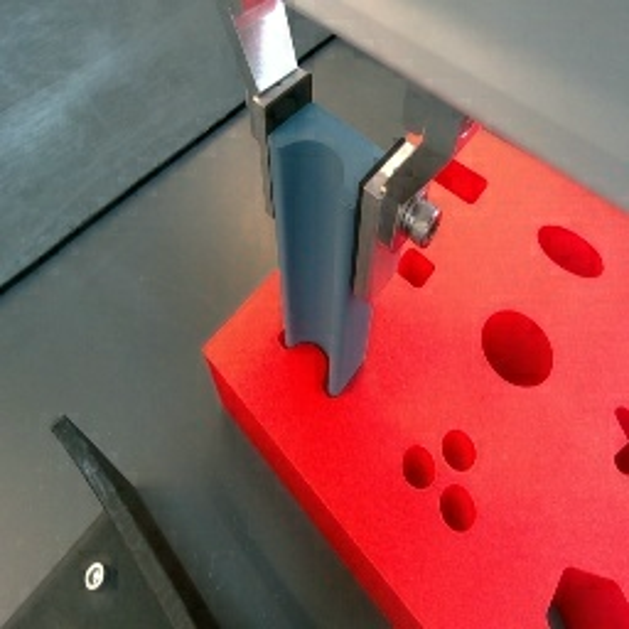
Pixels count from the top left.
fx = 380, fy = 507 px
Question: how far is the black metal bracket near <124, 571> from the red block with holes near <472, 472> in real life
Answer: Roughly 17 cm.

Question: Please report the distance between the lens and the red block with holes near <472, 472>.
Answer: 17 cm, roughly.

